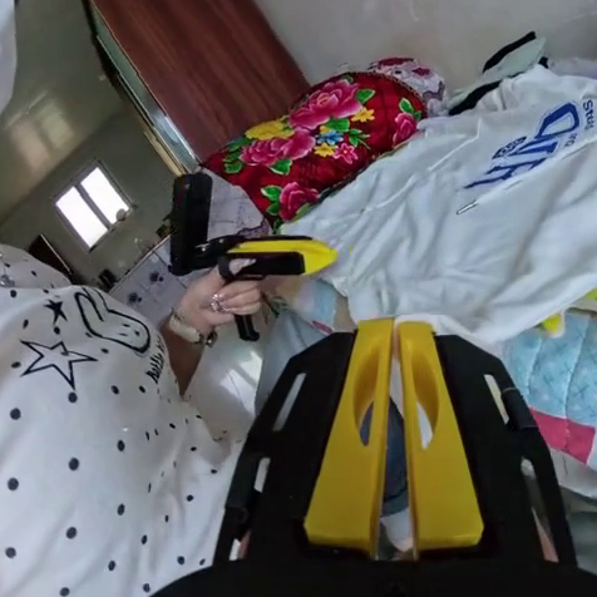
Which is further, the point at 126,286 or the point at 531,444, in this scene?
the point at 126,286

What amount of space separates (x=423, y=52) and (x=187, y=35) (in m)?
1.122

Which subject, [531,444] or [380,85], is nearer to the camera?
[531,444]

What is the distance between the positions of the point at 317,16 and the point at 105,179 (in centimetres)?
391.4

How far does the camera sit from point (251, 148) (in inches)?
45.51

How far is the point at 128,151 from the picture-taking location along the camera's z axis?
4275 millimetres

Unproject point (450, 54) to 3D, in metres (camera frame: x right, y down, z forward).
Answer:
(0.479, -0.884, 1.016)

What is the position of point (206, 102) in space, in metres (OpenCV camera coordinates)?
(-0.480, -0.920, 1.573)

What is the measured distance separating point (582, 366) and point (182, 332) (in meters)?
0.453

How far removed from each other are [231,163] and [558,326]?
1.143 metres

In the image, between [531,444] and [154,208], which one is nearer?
[531,444]

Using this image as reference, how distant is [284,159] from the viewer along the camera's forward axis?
40.60 inches

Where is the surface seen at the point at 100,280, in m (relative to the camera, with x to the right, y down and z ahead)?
(-2.564, -0.258, 4.345)

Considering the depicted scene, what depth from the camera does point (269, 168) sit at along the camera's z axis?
1.026 metres

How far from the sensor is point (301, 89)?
1689 millimetres

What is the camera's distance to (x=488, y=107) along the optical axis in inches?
25.26

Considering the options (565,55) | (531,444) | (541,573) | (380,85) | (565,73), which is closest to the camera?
(541,573)

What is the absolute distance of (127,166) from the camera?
4.309 metres

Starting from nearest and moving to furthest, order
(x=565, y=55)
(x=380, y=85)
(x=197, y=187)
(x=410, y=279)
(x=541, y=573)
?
(x=541, y=573) → (x=410, y=279) → (x=197, y=187) → (x=565, y=55) → (x=380, y=85)

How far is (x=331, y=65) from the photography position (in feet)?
4.941

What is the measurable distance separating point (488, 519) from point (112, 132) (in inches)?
208.71

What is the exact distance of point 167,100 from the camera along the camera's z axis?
1.525 meters

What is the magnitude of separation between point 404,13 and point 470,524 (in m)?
1.503
